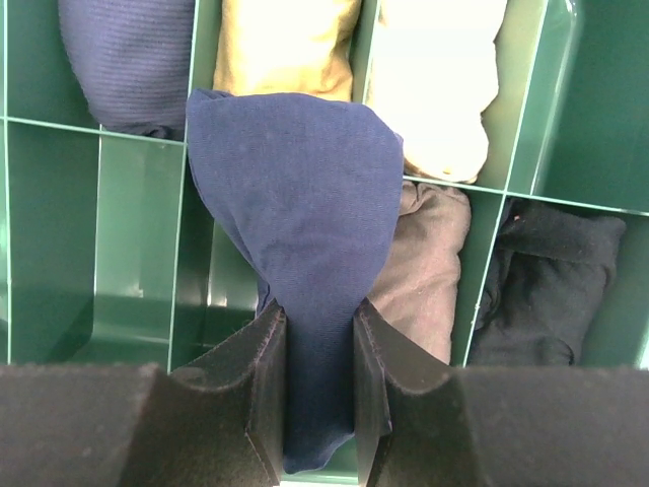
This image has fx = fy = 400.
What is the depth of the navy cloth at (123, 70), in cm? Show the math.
Physical size: about 4.2 cm
Opposite edges: (72, 70), (189, 70)
Apparent size = 189 - 72 = 117 px
Distance from the camera = focal length * physical size / apparent size = 400 * 4.2 / 117 = 14.4 cm
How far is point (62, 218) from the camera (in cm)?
17.1
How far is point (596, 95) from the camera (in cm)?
18.5
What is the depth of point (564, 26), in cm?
19.9
